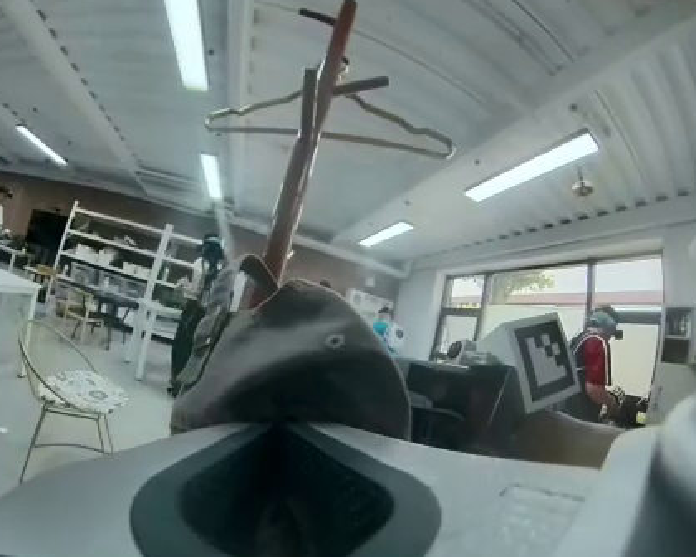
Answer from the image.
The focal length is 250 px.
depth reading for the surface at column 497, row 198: 2.86 m
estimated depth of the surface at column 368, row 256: 5.26 m
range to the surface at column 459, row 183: 2.80 m
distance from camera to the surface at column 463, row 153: 2.33 m
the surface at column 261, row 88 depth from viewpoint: 1.88 m
